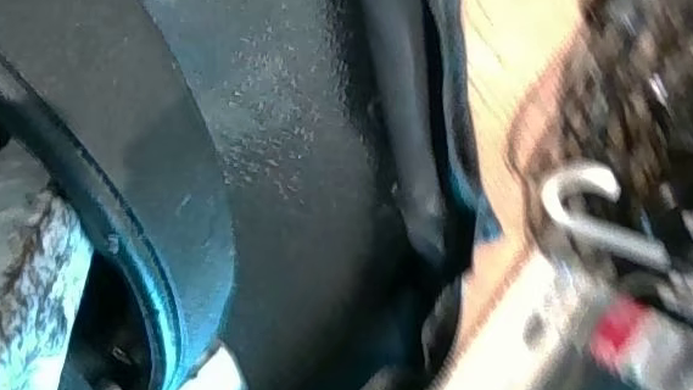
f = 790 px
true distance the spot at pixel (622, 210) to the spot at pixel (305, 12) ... 0.42 m.
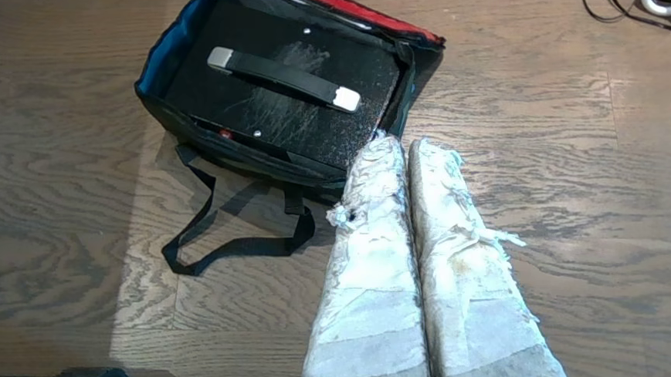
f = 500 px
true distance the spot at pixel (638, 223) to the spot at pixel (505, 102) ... 0.24 m.
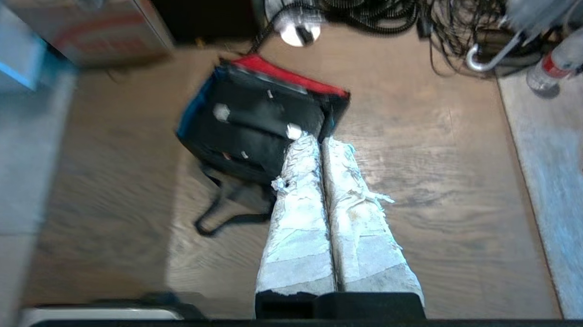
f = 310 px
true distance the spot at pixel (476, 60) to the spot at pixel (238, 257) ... 0.76 m.
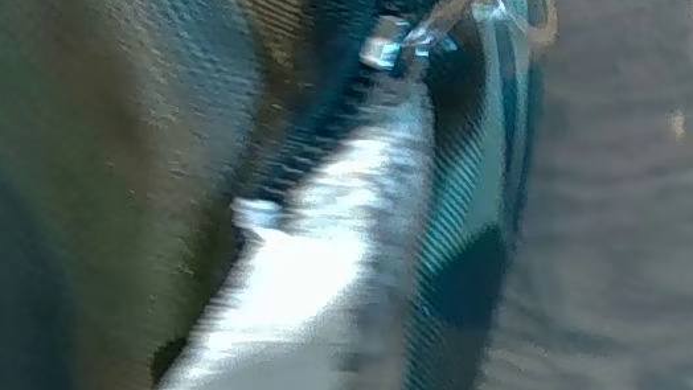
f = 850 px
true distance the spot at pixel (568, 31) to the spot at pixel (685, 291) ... 0.09 m.
